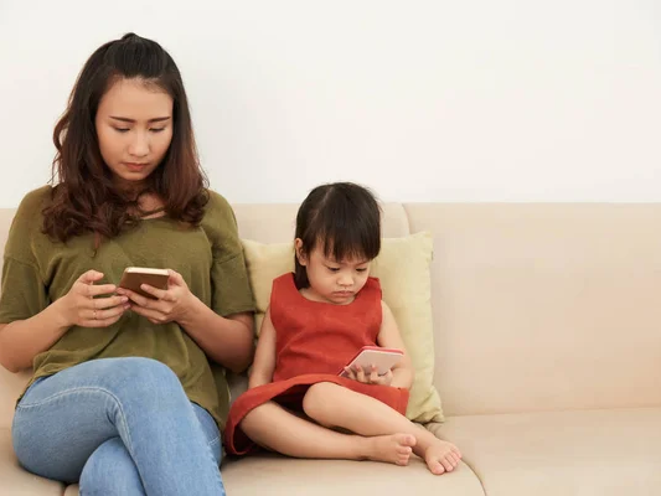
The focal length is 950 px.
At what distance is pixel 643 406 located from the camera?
2.34 m

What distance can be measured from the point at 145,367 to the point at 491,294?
97 cm

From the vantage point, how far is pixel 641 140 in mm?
2796

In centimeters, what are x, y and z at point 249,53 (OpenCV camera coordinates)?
(-22, -53, 257)

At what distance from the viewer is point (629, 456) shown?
189 centimetres

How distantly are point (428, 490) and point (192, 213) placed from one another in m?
0.80

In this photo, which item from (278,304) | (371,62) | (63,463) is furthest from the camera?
(371,62)

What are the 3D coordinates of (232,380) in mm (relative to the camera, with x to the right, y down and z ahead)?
(-230, 310, 2225)

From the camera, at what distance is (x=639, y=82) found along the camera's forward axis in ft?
9.13

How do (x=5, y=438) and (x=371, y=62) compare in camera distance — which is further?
(x=371, y=62)

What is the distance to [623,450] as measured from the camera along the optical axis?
1924 millimetres

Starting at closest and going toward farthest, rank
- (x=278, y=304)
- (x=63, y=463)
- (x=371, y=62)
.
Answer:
(x=63, y=463) < (x=278, y=304) < (x=371, y=62)

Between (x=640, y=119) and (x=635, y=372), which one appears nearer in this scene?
(x=635, y=372)

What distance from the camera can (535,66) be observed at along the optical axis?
8.96 ft

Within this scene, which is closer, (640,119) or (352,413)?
(352,413)

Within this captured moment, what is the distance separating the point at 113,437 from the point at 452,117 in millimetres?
1421

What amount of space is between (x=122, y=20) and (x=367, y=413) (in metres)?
1.28

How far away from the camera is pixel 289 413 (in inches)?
75.9

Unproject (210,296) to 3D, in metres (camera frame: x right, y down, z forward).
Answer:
(-0.27, 0.11, 2.14)

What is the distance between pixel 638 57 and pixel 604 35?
0.12 metres

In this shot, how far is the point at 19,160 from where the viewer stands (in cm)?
250

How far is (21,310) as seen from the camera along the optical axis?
2.05 metres

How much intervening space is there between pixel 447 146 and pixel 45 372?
131cm
